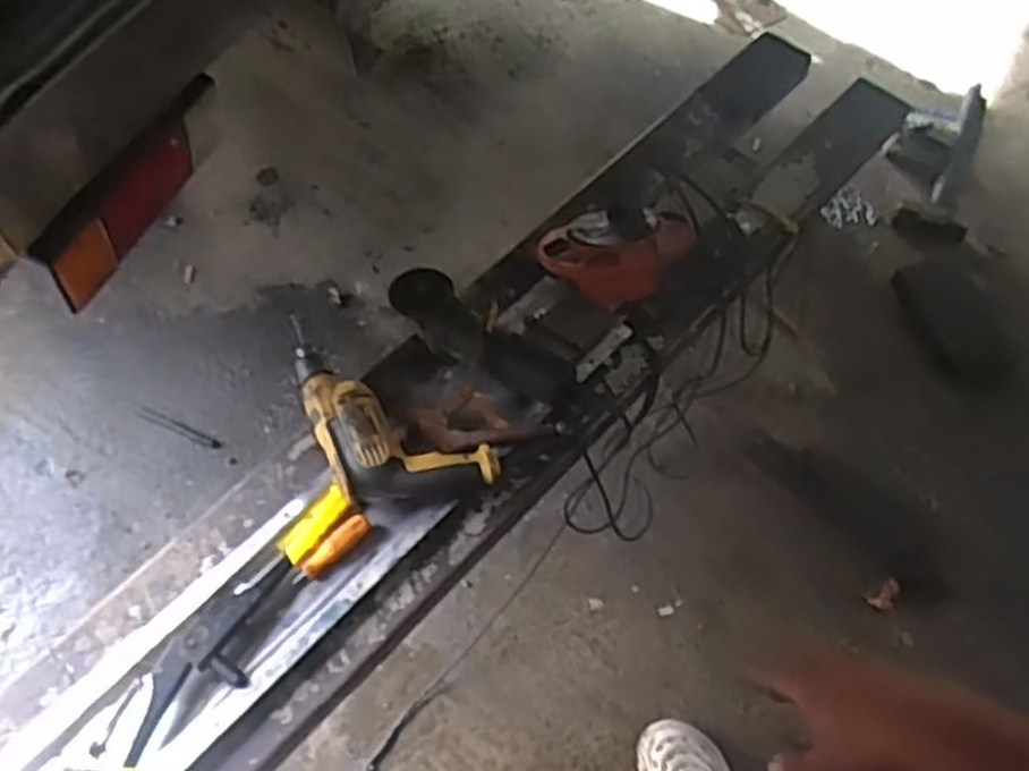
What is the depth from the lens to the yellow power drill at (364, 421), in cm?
107.6
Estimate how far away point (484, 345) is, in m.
1.07
